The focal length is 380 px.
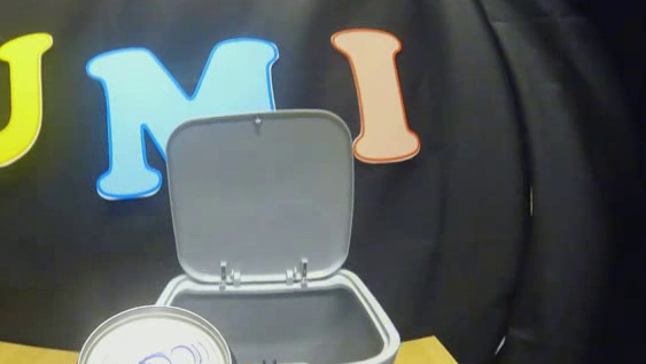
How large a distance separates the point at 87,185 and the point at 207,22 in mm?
409

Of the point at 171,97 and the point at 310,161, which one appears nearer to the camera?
the point at 310,161

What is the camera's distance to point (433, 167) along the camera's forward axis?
2.473ft

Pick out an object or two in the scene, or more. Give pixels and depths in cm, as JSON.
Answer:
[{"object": "grey desktop bin", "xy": [287, 334], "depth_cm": 39.8}]

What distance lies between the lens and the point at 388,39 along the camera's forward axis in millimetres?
727

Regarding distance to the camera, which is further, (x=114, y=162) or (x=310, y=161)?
(x=114, y=162)

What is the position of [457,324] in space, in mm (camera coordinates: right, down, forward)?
(363, 352, 787)

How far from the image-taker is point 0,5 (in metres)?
0.45

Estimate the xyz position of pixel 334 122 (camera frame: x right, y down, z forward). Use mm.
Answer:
(15, -68, 377)

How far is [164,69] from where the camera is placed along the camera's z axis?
1.863 ft

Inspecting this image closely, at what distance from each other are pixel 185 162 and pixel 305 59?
0.41 meters

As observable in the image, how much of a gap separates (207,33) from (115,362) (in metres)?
0.64

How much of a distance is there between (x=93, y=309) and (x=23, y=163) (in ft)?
1.11

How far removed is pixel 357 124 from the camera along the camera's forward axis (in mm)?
695

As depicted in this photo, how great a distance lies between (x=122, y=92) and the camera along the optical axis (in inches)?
21.23

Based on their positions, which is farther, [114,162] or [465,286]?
[465,286]

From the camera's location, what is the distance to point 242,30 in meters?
0.62

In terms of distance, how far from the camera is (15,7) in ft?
1.52
